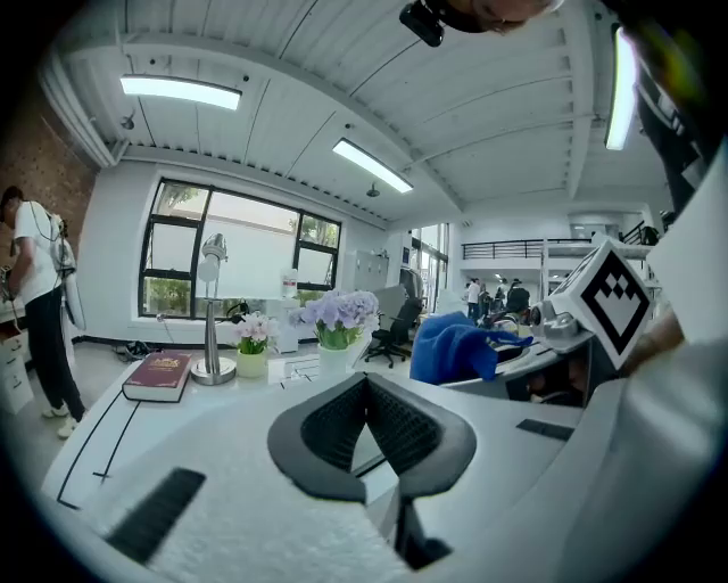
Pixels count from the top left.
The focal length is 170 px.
[INFO] range to the pot near <333, 358>: 0.3 metres
[INFO] distance camera to the spot at <398, 227>: 3.9 metres
[INFO] measured depth of the spot at <481, 341>: 0.1 metres
